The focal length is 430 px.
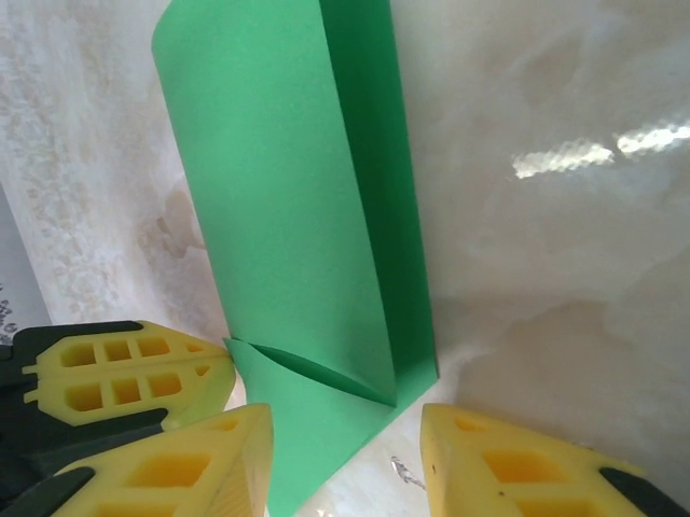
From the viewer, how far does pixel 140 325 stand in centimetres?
15.7

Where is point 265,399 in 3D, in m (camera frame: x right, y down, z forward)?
(-0.027, 0.046, 0.143)

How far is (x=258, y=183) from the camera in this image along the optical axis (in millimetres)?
106

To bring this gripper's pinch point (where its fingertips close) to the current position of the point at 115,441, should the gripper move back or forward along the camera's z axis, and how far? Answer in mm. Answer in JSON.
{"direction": "forward", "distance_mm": 26}

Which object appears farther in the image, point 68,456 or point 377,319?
point 68,456

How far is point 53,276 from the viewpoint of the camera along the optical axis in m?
0.439

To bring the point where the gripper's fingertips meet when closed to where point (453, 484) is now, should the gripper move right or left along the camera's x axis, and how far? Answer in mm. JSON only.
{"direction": "right", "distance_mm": 17}

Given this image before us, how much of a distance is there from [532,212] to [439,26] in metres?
0.036

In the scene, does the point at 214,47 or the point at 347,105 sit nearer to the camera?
the point at 347,105

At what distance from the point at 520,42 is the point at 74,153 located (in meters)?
0.271

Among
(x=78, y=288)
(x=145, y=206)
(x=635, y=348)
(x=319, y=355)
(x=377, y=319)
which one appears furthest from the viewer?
(x=78, y=288)

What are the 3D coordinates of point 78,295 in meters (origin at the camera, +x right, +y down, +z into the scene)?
(-0.236, 0.029, 0.372)

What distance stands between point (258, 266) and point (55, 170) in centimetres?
26.9

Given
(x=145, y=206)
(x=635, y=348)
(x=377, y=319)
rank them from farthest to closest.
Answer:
(x=145, y=206), (x=377, y=319), (x=635, y=348)

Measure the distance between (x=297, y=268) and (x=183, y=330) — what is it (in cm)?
12.5

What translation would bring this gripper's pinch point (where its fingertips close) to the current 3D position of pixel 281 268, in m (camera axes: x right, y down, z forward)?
(-0.017, -0.034, 0.016)

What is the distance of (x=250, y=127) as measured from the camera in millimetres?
100

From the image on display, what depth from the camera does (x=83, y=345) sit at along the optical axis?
0.140 m

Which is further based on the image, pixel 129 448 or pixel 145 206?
pixel 145 206

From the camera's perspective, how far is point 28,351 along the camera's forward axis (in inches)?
5.15

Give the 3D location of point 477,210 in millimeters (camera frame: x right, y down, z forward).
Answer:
(24, -10, 78)

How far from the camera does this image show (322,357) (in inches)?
4.23

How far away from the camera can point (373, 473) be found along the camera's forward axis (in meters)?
0.124

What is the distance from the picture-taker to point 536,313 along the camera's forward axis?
7.5 centimetres

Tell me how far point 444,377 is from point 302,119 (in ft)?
0.209

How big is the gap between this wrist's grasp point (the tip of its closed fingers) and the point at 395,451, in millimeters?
29

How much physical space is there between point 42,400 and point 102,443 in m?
0.022
